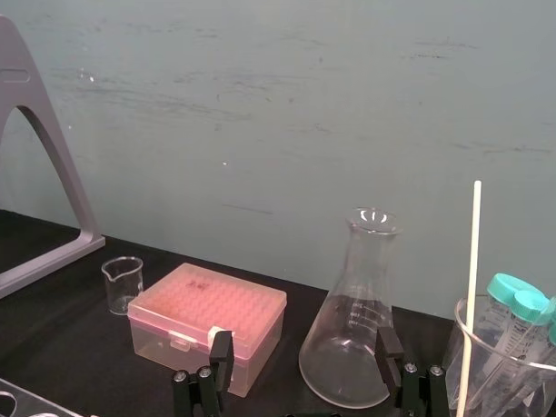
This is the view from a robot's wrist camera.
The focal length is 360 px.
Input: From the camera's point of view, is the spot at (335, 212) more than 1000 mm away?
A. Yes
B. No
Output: B.
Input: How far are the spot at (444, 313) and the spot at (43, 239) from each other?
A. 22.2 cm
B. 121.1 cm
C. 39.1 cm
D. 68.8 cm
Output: D.
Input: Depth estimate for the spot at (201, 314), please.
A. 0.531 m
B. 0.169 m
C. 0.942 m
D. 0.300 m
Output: D.
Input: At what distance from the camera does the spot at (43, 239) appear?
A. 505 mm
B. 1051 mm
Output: A.
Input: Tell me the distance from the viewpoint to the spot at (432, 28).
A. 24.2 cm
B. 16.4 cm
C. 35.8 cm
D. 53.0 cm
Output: D.
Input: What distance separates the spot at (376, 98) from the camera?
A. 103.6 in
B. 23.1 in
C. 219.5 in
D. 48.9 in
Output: B.
